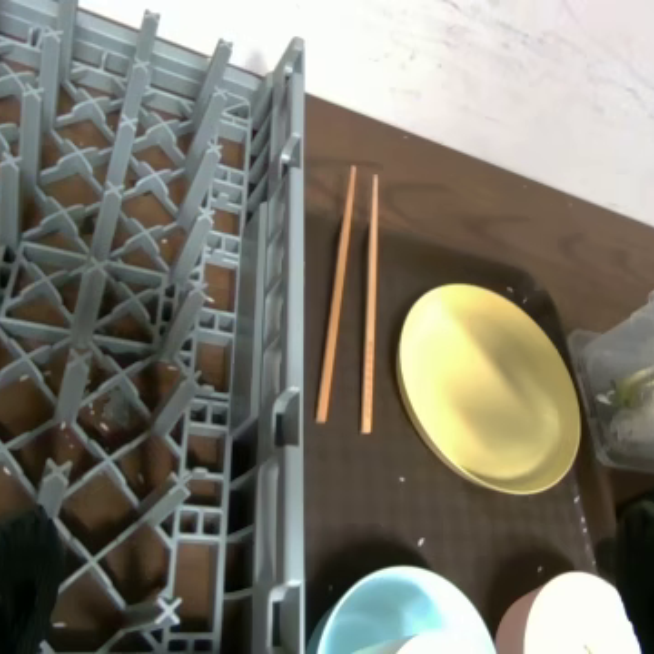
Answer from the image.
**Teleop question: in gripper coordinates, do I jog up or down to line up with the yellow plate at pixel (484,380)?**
Down.

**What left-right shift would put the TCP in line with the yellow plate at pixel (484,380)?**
13.2 centimeters to the right.

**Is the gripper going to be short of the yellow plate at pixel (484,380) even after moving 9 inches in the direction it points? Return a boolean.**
True

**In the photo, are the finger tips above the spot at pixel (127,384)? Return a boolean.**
False.

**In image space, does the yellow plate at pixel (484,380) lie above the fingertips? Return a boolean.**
True.

